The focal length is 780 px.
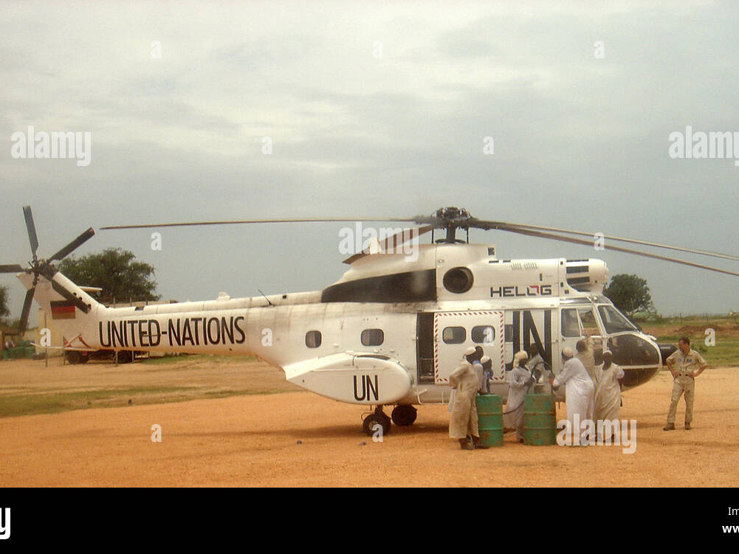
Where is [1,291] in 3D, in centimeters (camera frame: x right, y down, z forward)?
(-2023, 77, 4309)

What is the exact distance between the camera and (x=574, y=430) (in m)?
13.5

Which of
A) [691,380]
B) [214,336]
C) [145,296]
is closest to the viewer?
[691,380]

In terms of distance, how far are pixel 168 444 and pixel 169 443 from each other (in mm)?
111

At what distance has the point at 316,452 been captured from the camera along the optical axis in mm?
13535

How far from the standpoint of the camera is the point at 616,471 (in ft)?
34.7

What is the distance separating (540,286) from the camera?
50.0 feet

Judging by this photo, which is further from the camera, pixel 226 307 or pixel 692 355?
pixel 226 307

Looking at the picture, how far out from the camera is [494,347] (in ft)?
48.6

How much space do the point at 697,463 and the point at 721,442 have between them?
2.23m

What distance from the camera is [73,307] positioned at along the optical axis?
61.3ft

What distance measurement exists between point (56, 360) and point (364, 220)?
45635 mm

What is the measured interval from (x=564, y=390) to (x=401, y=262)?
407cm

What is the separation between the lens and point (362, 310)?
52.5 ft

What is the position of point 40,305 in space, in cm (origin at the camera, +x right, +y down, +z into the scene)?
(-807, 71, 1918)

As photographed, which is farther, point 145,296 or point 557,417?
point 145,296

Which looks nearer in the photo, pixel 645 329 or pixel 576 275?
pixel 576 275

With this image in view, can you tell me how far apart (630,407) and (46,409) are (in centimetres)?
1708

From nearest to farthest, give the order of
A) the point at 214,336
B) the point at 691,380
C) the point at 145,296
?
the point at 691,380
the point at 214,336
the point at 145,296

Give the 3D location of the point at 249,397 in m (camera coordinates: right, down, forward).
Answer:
(-4.19, 4.25, 27.36)

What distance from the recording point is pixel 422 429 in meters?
16.5

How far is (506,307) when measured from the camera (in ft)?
49.3

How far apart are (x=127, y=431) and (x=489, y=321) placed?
8724 mm
